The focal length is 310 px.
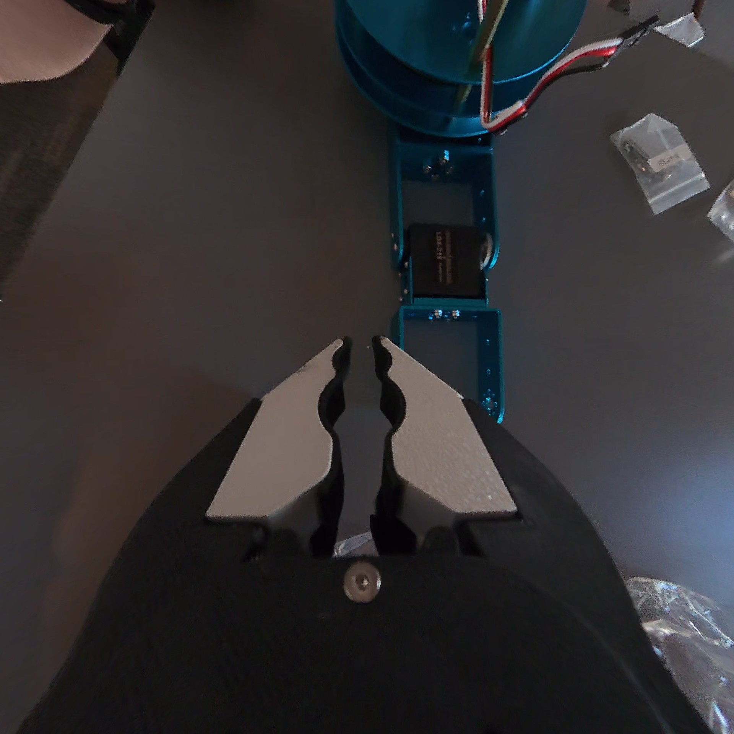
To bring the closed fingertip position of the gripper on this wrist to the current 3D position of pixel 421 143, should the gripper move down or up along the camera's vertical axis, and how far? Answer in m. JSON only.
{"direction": "up", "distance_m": 0.110}

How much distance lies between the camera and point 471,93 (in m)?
0.152

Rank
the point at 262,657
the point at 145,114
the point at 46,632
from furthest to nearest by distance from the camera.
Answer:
the point at 145,114
the point at 46,632
the point at 262,657

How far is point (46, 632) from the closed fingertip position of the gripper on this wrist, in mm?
220

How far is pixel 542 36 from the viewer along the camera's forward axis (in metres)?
0.142

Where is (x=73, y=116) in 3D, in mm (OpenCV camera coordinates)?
(-1127, -961, 1182)

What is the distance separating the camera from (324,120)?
0.627ft

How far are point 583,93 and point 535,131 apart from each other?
46mm

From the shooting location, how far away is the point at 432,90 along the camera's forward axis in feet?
0.501

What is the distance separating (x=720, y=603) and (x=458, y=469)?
0.259 metres

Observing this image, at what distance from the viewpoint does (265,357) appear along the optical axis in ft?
0.584

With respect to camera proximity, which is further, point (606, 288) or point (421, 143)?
point (606, 288)

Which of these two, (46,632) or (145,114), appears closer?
(46,632)

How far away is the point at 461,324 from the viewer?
190 millimetres

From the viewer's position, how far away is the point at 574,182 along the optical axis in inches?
8.01

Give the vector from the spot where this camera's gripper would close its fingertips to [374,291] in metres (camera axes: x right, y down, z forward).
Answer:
(0.006, -0.033, 0.034)

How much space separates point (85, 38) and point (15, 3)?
29 mm

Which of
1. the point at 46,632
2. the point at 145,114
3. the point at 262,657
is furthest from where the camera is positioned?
the point at 145,114

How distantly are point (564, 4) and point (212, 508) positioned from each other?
9.79 inches

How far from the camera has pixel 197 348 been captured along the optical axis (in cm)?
17.5

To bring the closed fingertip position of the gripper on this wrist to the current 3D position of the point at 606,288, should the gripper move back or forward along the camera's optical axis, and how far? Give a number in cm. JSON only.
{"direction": "forward", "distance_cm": 4.7}

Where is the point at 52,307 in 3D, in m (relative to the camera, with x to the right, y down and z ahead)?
(-0.172, -0.033, 0.169)

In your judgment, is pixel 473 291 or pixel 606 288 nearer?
pixel 473 291

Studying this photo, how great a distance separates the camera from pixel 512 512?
64 mm

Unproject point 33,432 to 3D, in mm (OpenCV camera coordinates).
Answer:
(-177, 35, 163)

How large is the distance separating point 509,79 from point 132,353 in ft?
0.760

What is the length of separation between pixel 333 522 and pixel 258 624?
138 millimetres
